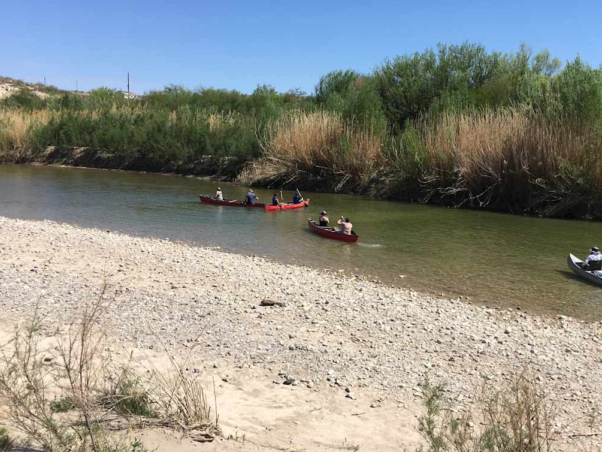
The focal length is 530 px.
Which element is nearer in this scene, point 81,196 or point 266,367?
point 266,367

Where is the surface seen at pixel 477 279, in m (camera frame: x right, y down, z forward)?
(5.07, 1.54, 14.90)

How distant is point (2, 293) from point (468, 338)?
29.9ft

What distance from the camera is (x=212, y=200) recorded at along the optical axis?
1180 inches

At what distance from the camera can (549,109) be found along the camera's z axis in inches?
1099

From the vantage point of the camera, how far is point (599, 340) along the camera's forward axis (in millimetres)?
10193

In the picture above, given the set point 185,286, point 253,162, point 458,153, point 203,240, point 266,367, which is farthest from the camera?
point 253,162

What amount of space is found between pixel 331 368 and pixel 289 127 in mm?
32484

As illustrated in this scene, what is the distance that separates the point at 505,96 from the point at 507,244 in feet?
72.8

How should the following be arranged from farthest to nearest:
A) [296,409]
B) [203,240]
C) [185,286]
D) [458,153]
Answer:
[458,153] → [203,240] → [185,286] → [296,409]

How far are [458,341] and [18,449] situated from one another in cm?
722

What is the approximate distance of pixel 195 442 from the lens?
16.6 ft

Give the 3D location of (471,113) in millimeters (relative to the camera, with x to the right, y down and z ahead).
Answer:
(11294, -7423, 34551)

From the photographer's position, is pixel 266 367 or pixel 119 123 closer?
pixel 266 367

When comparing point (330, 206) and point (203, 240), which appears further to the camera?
point (330, 206)

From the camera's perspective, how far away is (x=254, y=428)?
19.3ft

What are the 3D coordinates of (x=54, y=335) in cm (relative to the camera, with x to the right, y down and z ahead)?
(-375, 167, 824)

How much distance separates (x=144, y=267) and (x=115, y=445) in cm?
973

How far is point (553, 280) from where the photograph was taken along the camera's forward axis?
15.1 metres

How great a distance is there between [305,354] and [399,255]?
34.0ft

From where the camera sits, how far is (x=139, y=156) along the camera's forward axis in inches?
2067

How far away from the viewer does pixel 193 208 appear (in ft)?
94.2

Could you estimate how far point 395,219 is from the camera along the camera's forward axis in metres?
26.3
